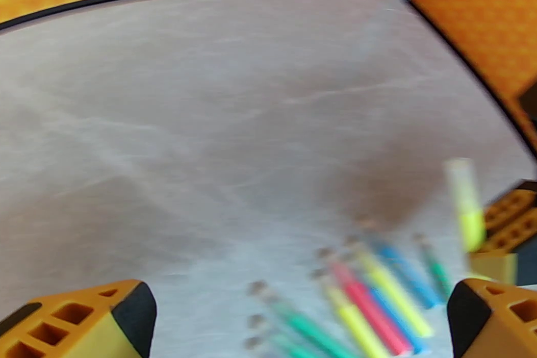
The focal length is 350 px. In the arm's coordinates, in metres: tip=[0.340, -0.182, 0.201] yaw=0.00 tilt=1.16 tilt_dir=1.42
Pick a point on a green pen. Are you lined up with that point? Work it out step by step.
Green pen: pixel (288, 313)
Spot straight below the gripper: (203, 328)
Error right in the picture: about 0.072 m
Error up in the picture: about 0.017 m
Picture right, in the arm's axes = (cos(yaw), sin(yaw)) = (cos(0.00), sin(0.00)) = (1.000, 0.000)
Picture up, in the arm's axes = (-sin(yaw), cos(yaw)) = (0.000, 1.000)
Move = error right * picture right + error up * picture up = 0.072 * (1.000, 0.000) + 0.017 * (0.000, 1.000) = (0.072, 0.017) m
Target = tip + move = (0.340, -0.182) + (0.072, 0.017) = (0.412, -0.165) m
Distance to move = sqrt(0.072^2 + 0.017^2) = 0.074 m
Lined up (within 0.02 m)? 0.074 >= 0.02, so no
